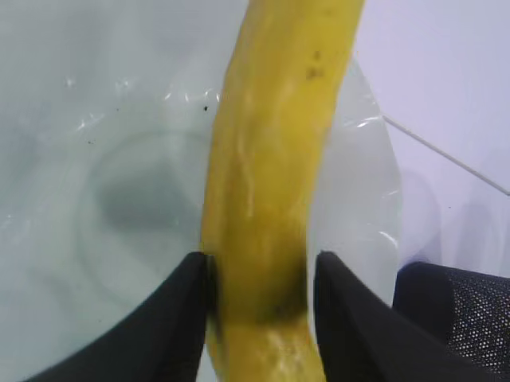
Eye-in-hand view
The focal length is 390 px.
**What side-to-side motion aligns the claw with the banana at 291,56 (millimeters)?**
Right 7 mm.

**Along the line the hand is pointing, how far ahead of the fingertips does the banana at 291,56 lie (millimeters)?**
7 mm.

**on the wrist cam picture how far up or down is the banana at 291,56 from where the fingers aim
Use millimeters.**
Up 66 mm.

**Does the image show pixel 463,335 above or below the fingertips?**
Below.

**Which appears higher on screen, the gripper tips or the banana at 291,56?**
The banana at 291,56.

